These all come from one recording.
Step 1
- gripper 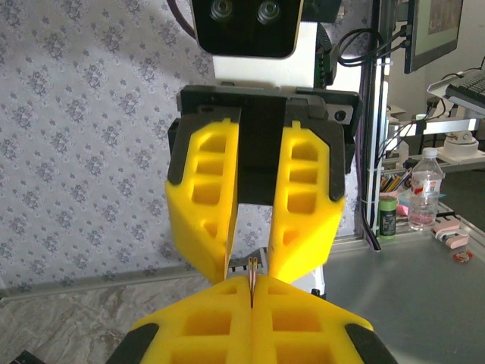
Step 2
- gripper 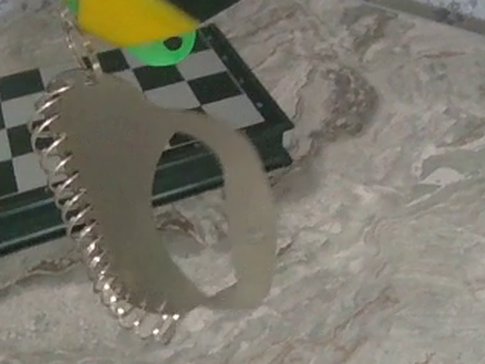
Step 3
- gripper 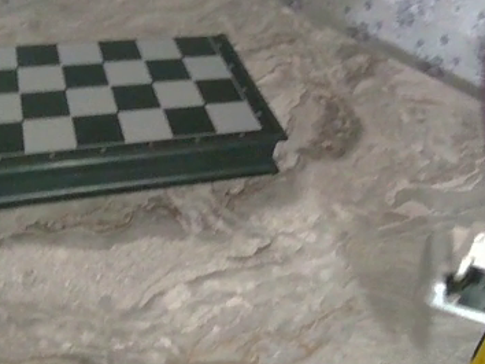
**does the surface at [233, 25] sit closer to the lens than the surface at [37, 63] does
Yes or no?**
no

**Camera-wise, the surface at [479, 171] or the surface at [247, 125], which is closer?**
the surface at [247, 125]

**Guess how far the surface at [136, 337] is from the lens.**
roughly 35.8cm

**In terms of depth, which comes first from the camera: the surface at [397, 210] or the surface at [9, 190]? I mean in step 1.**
the surface at [9, 190]

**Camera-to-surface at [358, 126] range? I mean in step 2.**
roughly 54.7cm

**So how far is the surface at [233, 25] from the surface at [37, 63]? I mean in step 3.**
roughly 28.0cm

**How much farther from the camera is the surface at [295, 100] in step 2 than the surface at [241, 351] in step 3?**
21.4cm

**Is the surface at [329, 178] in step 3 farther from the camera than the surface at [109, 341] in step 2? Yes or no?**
yes

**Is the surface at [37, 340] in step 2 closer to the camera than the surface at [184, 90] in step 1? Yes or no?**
no

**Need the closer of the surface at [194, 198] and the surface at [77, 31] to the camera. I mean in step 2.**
the surface at [77, 31]

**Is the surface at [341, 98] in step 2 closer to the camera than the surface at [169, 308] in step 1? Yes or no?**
no

